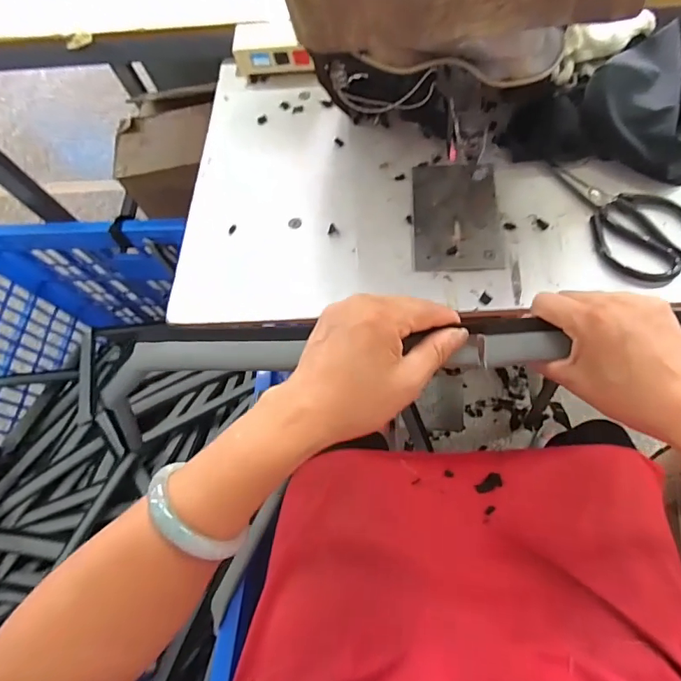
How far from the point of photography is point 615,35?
1.469 ft

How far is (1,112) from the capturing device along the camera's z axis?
1716mm

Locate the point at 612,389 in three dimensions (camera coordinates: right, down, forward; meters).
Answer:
(0.174, 0.030, 0.267)

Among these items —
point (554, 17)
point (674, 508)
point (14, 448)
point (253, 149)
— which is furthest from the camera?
point (14, 448)

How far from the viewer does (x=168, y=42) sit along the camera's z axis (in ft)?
4.226

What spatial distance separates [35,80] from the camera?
5.802ft

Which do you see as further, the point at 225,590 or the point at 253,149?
the point at 225,590

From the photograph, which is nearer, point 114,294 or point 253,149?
point 253,149

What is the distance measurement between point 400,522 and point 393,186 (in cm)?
38.8

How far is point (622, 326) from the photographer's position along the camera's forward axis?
25.7cm

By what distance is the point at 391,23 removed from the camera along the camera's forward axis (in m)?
0.270

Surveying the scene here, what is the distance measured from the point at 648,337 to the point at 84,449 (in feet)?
3.286

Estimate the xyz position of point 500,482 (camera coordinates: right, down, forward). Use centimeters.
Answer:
(20.8, 17.8, 56.6)

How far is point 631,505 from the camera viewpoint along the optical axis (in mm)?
486

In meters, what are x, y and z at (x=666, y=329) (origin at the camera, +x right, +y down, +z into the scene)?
(0.207, -0.007, 0.260)

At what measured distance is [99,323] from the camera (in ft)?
4.058

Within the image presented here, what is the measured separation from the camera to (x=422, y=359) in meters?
0.286

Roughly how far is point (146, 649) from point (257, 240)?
1.184ft

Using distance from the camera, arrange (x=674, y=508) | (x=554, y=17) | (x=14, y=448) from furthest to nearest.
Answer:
(x=14, y=448)
(x=674, y=508)
(x=554, y=17)

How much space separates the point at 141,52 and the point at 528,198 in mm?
1258

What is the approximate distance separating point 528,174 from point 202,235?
0.370 m

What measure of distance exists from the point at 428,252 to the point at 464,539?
1.081ft

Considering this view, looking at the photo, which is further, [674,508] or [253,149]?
[674,508]
